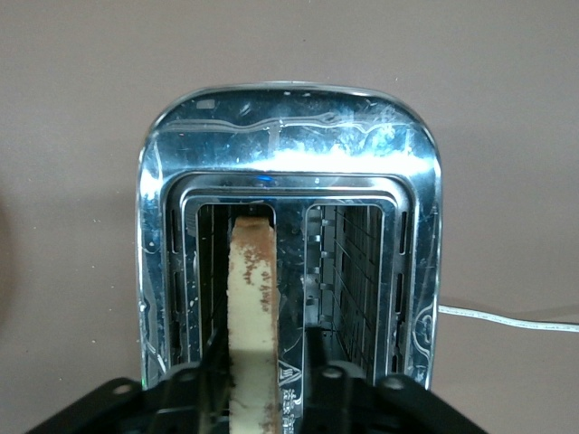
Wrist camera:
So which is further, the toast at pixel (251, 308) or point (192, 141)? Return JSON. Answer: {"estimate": "point (192, 141)"}
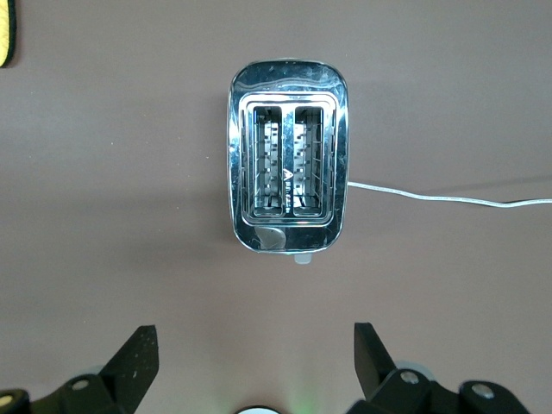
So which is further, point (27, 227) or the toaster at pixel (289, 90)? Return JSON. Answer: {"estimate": "point (27, 227)"}
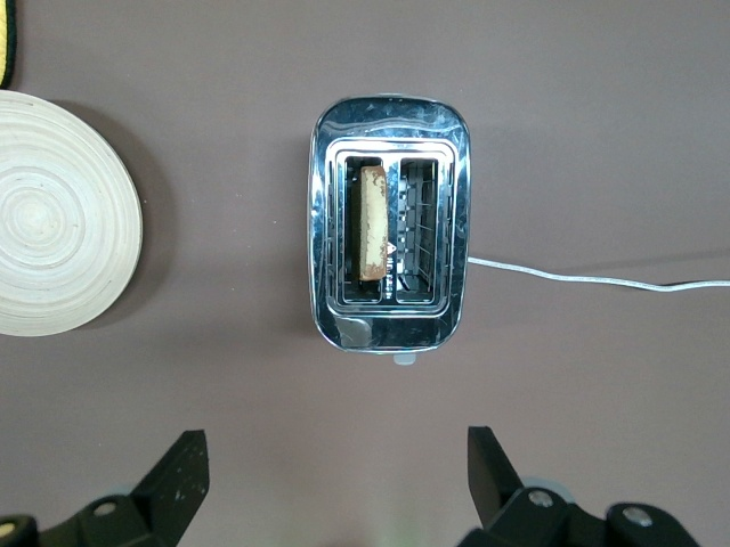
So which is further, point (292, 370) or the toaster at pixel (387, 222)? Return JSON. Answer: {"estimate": "point (292, 370)"}
